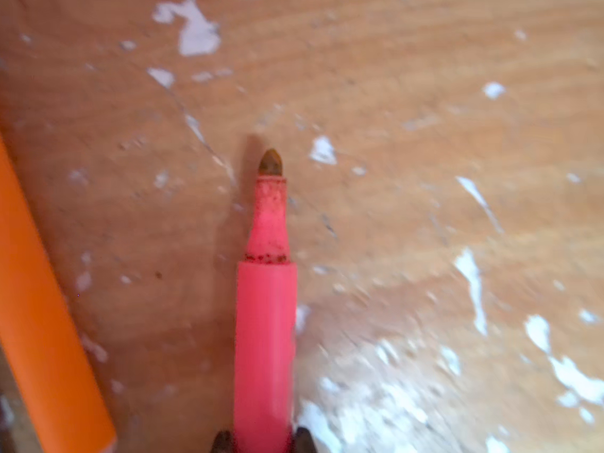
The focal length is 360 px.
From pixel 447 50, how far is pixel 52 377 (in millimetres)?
129

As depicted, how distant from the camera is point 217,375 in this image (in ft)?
0.311

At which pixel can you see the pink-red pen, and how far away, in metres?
[264,336], 0.080 metres

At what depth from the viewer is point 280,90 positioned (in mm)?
98

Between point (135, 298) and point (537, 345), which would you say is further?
point (537, 345)

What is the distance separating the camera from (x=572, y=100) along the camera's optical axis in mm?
114

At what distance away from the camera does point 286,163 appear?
3.86 inches

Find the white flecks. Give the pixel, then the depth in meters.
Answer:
[195, 33], 0.093 meters

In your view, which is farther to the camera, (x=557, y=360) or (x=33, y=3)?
(x=557, y=360)

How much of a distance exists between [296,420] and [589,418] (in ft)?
0.291

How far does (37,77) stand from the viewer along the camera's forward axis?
8.5 centimetres

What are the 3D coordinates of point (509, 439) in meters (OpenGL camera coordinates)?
(0.060, -0.059, -0.112)

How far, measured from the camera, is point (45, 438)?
74 mm

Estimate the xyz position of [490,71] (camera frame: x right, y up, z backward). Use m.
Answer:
(0.051, 0.039, -0.109)

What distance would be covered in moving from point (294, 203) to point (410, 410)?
65mm

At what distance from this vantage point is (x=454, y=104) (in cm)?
10.7

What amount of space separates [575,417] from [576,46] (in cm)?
10.0

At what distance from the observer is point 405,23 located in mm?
104
